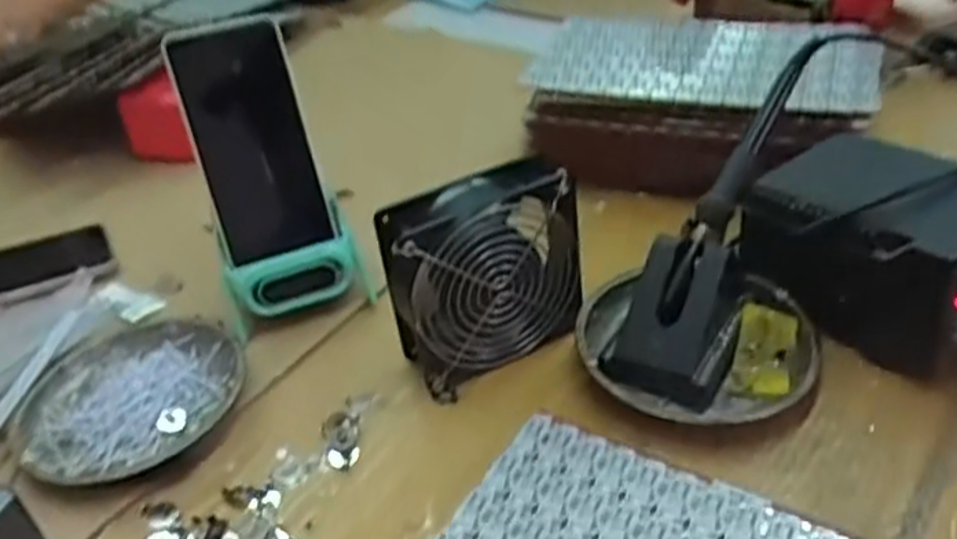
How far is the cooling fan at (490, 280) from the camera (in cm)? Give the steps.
Edges: (393, 309), (579, 251)
Real span ≈ 12.3 cm
Apparent span = sqrt((579 - 393)^2 + (309 - 251)^2) = 195 px
Focal length ≈ 840 px
Distance from the camera = focal length * real span / apparent span = 840 * 12.3 / 195 = 53.0 cm
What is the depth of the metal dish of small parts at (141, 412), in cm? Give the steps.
Edges: (16, 449), (244, 353)
Real span ≈ 15.9 cm
Apparent span = sqrt((244 - 16)^2 + (449 - 353)^2) = 247 px
Distance from the camera = focal length * real span / apparent span = 840 * 15.9 / 247 = 54.1 cm
